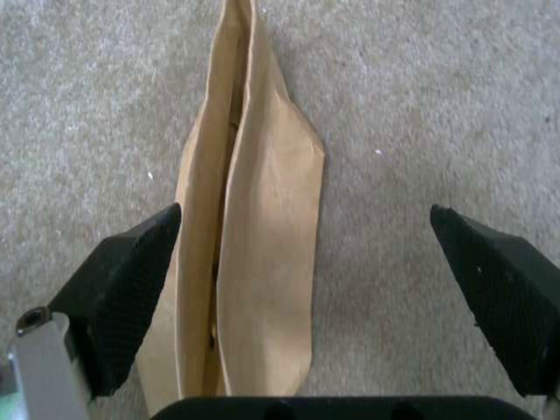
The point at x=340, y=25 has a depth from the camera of 20 cm.
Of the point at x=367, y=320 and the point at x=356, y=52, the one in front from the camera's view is the point at x=367, y=320.
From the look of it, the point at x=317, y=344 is 17 cm from the camera.
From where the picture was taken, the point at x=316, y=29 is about 20 cm away.
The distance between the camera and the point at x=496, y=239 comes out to 9 cm.
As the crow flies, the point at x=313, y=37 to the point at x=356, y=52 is 3 cm.
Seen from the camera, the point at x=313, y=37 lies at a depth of 20 cm.
